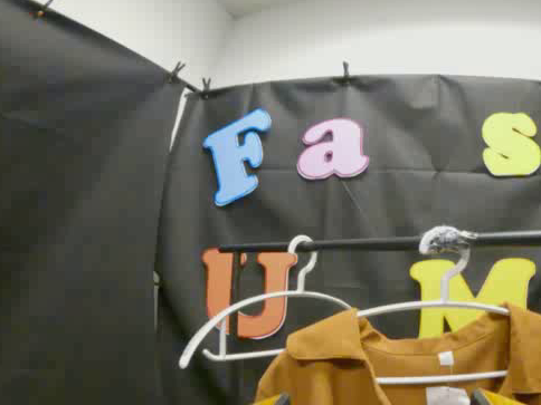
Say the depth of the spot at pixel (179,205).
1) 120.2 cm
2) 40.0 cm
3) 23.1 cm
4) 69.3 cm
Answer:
1
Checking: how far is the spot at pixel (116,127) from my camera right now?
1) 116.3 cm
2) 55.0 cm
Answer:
1
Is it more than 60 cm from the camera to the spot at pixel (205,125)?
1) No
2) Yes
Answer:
2
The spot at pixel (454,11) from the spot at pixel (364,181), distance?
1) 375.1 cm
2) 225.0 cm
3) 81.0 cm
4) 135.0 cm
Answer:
4
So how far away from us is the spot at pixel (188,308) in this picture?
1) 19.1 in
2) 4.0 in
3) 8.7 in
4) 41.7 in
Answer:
4
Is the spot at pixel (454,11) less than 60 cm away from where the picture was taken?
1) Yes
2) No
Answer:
2
